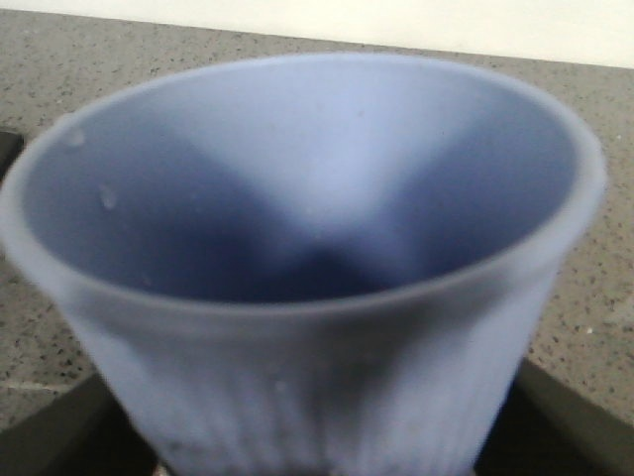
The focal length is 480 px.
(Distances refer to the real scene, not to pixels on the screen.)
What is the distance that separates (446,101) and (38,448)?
90 millimetres

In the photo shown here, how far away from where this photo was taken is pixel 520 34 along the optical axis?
29.4cm

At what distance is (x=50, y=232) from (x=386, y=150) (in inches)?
2.74

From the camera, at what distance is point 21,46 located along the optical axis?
0.875 ft

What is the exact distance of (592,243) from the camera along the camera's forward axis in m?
0.21

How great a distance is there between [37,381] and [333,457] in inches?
5.38

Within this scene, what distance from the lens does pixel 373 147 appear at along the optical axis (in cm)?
11.1

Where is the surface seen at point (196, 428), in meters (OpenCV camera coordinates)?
(-0.015, 0.025, 0.060)

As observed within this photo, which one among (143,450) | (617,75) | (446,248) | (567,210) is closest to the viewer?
(567,210)

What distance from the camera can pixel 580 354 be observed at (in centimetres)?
18.0

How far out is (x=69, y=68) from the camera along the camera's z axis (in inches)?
10.16

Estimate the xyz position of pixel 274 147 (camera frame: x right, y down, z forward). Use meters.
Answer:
(-0.011, -0.019, 0.112)

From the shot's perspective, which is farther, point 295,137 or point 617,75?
point 617,75

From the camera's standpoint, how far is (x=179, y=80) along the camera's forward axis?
97mm

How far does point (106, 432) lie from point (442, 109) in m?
0.08

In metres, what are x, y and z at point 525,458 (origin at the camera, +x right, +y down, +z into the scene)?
(0.033, 0.037, 0.078)

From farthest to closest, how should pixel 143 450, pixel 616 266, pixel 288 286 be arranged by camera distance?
pixel 616 266 > pixel 288 286 > pixel 143 450

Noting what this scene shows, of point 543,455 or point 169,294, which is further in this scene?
point 169,294

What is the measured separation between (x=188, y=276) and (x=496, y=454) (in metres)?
0.07

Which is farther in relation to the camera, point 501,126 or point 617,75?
point 617,75

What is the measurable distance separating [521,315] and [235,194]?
7.1cm

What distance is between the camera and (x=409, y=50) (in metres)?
0.30

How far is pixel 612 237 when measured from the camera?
218mm
